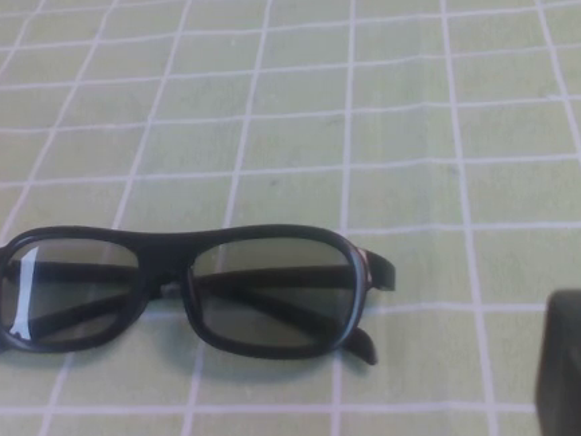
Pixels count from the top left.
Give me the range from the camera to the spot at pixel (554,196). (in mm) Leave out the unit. 330
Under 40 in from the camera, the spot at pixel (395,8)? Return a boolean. true
